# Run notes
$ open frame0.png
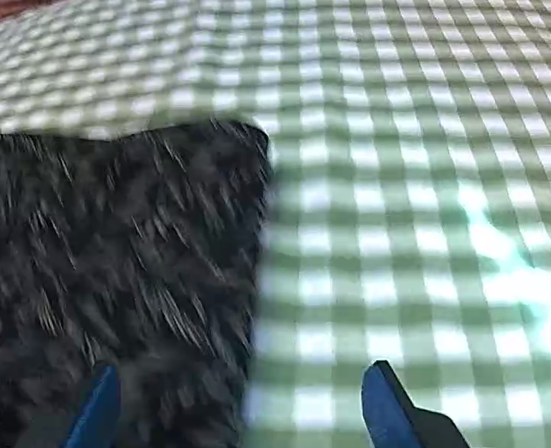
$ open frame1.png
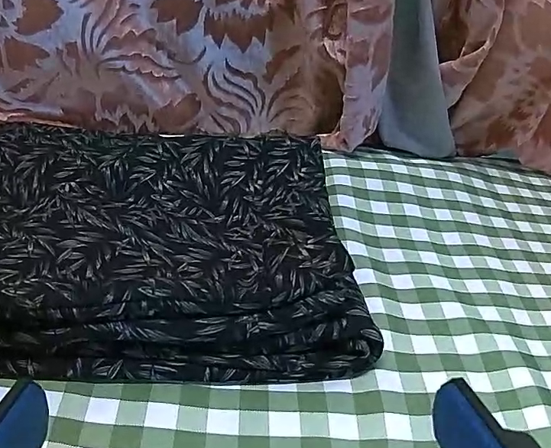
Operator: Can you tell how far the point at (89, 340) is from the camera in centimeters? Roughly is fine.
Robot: around 20 cm
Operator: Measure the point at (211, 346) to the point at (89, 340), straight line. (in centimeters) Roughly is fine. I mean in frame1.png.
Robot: around 6 cm
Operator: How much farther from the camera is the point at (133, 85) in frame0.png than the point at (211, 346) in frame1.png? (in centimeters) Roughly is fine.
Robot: 11 cm
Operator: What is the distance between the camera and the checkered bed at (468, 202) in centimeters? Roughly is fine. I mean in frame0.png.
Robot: around 22 cm
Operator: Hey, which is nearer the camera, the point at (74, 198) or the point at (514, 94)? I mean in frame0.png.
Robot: the point at (74, 198)
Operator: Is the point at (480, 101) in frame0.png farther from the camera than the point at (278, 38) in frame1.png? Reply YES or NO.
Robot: NO
